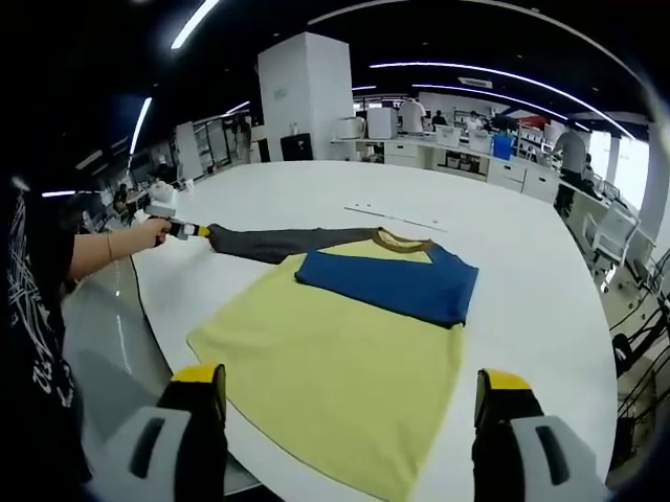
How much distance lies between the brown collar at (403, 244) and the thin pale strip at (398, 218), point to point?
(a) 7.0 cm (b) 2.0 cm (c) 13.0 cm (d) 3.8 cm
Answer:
c
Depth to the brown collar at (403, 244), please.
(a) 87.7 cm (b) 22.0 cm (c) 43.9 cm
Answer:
c
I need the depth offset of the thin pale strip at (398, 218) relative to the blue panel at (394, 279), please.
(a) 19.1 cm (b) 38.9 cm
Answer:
a
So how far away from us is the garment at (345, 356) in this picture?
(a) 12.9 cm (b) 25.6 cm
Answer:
b
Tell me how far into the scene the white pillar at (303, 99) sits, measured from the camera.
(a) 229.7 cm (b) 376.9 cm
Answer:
a
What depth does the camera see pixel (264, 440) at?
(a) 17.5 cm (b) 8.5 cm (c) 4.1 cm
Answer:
a
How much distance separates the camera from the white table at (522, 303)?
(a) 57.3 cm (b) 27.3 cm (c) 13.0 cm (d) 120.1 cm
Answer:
b
